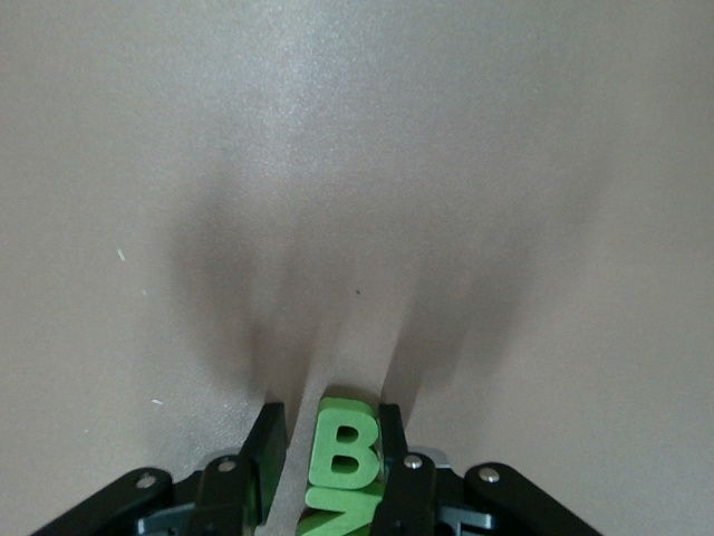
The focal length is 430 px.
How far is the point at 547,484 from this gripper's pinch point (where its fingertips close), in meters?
0.089

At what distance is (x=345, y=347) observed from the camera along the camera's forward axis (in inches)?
6.05

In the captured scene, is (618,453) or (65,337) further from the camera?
(618,453)

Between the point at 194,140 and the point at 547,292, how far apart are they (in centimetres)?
13.1

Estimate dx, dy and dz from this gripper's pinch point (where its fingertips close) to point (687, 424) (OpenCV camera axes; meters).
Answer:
(0.141, 0.002, 0.006)

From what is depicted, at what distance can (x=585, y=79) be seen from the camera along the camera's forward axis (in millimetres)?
142

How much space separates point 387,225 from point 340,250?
0.059ft

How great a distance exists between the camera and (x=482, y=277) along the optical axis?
15.2cm

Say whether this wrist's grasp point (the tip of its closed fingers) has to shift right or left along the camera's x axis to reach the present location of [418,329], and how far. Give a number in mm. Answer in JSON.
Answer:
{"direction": "right", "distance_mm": 32}

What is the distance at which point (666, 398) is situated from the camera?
16.7cm

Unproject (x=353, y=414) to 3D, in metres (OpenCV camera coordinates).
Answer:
(-0.002, 0.050, 0.148)

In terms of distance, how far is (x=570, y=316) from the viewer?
0.158 m

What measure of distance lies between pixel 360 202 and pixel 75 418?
12.6 centimetres

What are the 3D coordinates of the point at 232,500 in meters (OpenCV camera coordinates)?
(-0.028, 0.052, 0.096)

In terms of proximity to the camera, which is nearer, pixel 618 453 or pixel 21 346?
pixel 21 346

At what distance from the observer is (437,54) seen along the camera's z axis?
0.451 ft

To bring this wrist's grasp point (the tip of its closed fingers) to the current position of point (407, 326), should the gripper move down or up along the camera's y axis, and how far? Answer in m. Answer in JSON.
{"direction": "up", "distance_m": 0.040}

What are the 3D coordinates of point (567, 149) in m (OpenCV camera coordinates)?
(0.071, -0.041, 0.146)

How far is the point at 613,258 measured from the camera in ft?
0.507

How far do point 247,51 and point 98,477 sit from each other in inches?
6.19

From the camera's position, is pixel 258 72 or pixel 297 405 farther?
pixel 297 405

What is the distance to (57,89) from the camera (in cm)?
13.1

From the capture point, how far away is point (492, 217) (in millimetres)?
149

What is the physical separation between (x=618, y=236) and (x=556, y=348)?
4.6 cm

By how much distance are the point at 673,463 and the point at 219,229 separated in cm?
19.8
